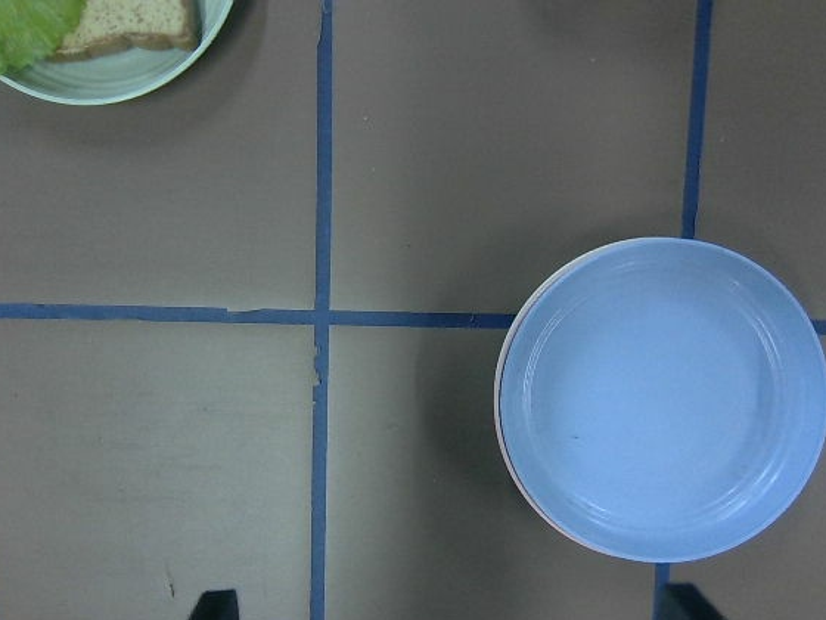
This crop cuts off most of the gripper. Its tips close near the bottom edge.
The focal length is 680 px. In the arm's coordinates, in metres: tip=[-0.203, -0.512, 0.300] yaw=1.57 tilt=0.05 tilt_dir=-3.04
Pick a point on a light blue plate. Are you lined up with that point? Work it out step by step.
Light blue plate: at (663, 380)
Spot straight below the gripper: (414, 413)
Offset right in the picture ≈ 0.167 m
Offset up in the picture ≈ 0.021 m
Picture right, in the arm's axes = (cos(yaw), sin(yaw)) = (cos(1.57), sin(1.57)) = (0.001, 1.000)
Picture up, in the arm's axes = (-sin(yaw), cos(yaw)) = (-1.000, 0.001)
Move = offset right × picture right + offset up × picture up = 0.167 × (0.001, 1.000) + 0.021 × (-1.000, 0.001) = (-0.021, 0.167) m
Goal = tip + move = (-0.203, -0.512) + (-0.021, 0.167) = (-0.224, -0.345) m
Length of the move = √((-0.021)² + 0.167²) = 0.168 m
Lined up (within 0.02 m)? 0.168 ≥ 0.02, so no
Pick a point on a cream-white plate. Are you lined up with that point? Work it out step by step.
Cream-white plate: at (129, 74)
Spot straight below the gripper: (414, 413)
Offset right in the picture ≈ -0.179 m
Offset up in the picture ≈ 0.225 m
Picture right, in the arm's axes = (cos(yaw), sin(yaw)) = (cos(1.57), sin(1.57)) = (0.001, 1.000)
Picture up, in the arm's axes = (-sin(yaw), cos(yaw)) = (-1.000, 0.001)
Move = offset right × picture right + offset up × picture up = -0.179 × (0.001, 1.000) + 0.225 × (-1.000, 0.001) = (-0.225, -0.179) m
Goal = tip + move = (-0.203, -0.512) + (-0.225, -0.179) = (-0.428, -0.691) m
Length of the move = √((-0.225)² + (-0.179)²) = 0.288 m
Lined up (within 0.02 m)? 0.288 ≥ 0.02, so no
